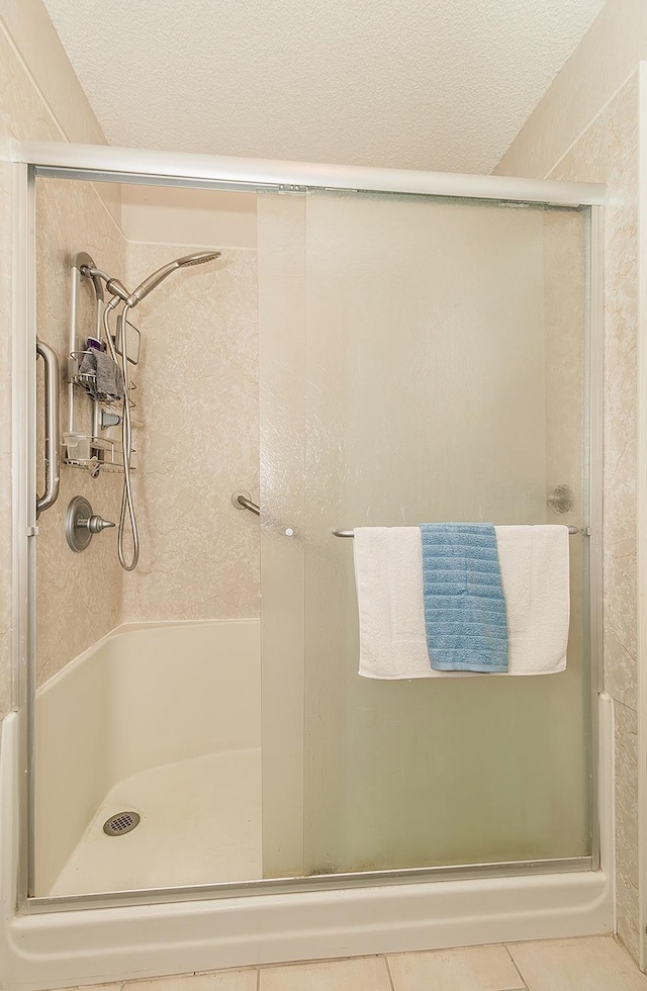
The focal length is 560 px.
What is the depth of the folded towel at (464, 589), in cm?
124.6
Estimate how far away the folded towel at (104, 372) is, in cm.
159.1
